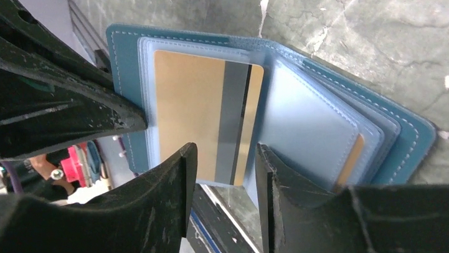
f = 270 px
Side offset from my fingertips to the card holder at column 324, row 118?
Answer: Right 1.6 inches
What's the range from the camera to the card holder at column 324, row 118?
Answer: Roughly 4.3 inches
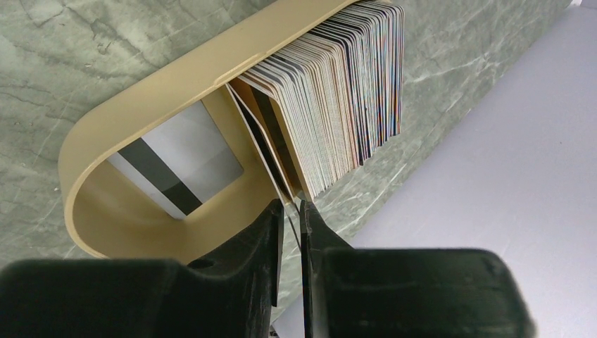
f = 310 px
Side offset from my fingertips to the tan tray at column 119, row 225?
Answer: Left 3.5 inches
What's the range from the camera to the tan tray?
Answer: Roughly 6.1 inches
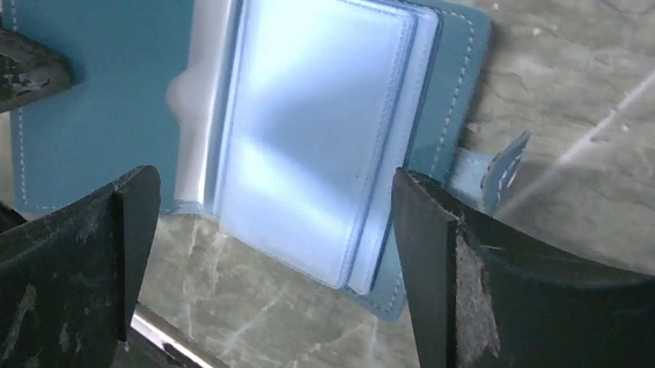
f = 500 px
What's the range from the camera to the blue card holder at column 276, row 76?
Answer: Roughly 6.5 inches
